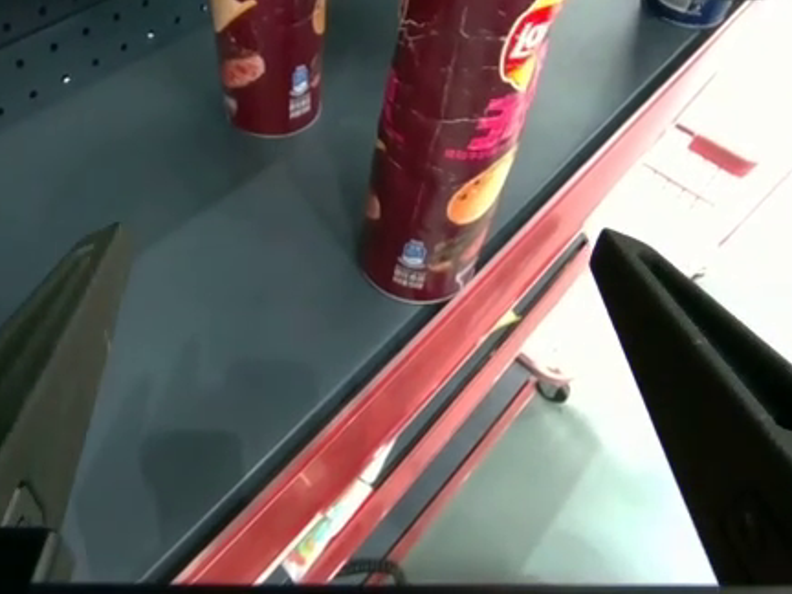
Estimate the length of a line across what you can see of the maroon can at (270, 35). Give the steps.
True size ≈ 6.2 cm
Edge pixels: (217, 35), (323, 35)
Apparent size = 323 - 217 = 106 px
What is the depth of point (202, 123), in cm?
40.6
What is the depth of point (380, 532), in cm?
100.2
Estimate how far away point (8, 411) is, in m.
0.08
